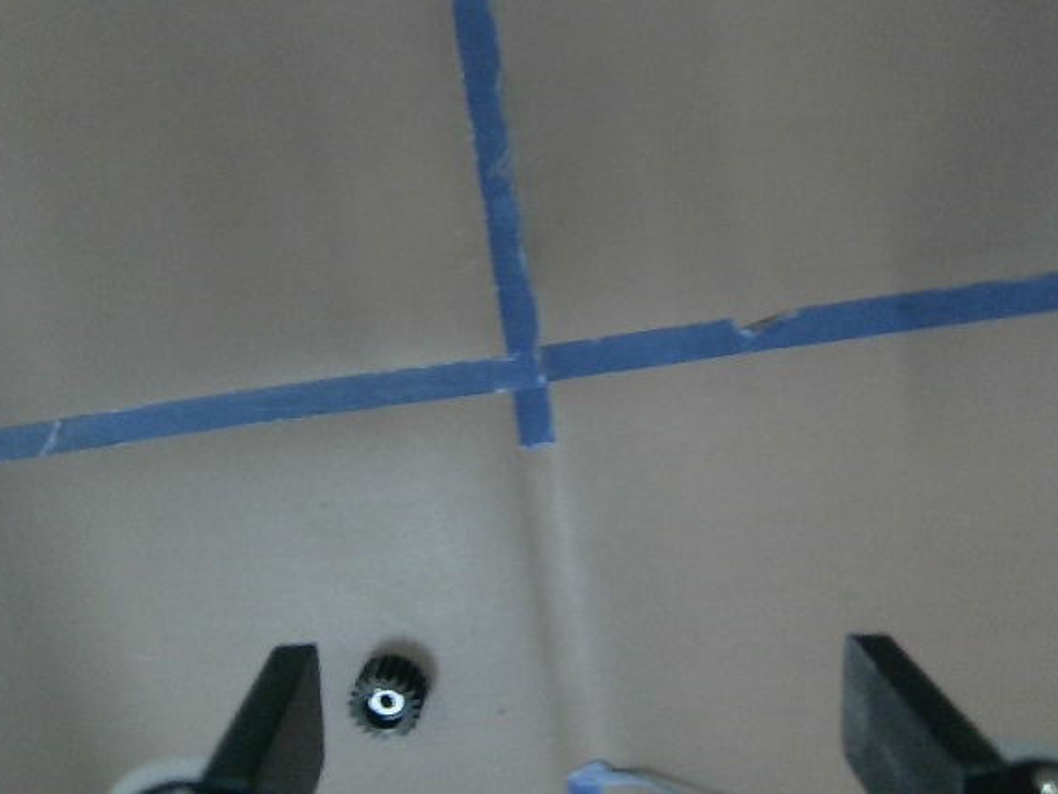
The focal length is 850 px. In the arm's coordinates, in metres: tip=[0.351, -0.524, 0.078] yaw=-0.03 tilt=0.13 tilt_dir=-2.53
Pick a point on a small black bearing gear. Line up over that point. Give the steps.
Small black bearing gear: at (387, 700)
Going straight down, the gripper lands at: (585, 513)
Error right in the image ≈ -0.059 m
Error up in the image ≈ -0.059 m
Image right, in the arm's axes = (cos(yaw), sin(yaw)) = (cos(-0.03), sin(-0.03)) = (1.000, -0.030)
Image up, in the arm's axes = (-sin(yaw), cos(yaw)) = (0.030, 1.000)
Move = error right × image right + error up × image up = -0.059 × (1.000, -0.030) + (-0.059) × (0.030, 1.000) = (-0.061, -0.057) m
New position = tip + move = (0.351, -0.524) + (-0.061, -0.057) = (0.290, -0.581) m
Length of the move = √((-0.061)² + (-0.057)²) = 0.083 m
Lined up to begin with (within 0.02 m)? 0.083 ≥ 0.02, so no
